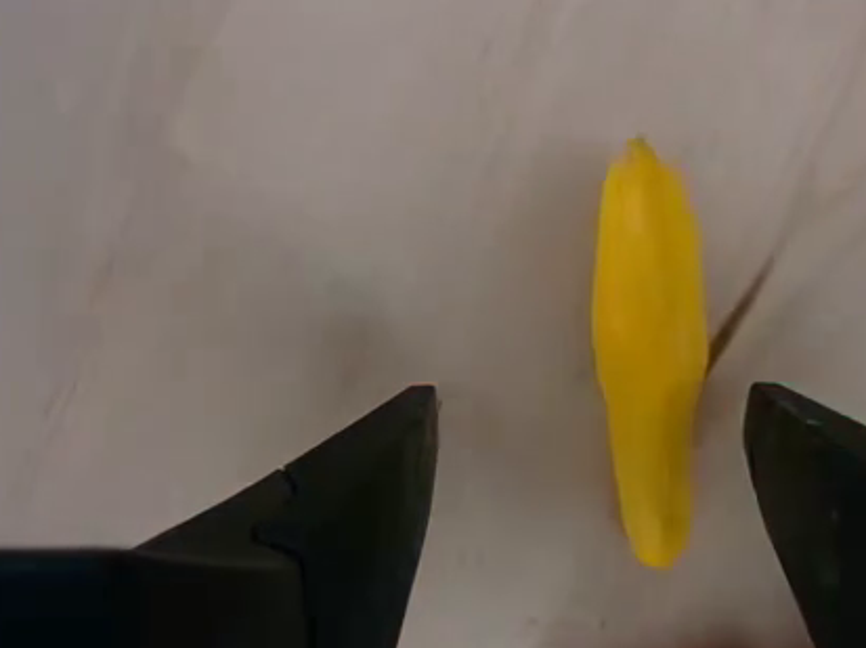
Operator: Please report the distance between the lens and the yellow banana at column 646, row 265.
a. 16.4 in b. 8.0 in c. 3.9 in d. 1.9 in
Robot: c.
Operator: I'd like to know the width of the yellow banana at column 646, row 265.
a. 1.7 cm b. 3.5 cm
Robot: a.
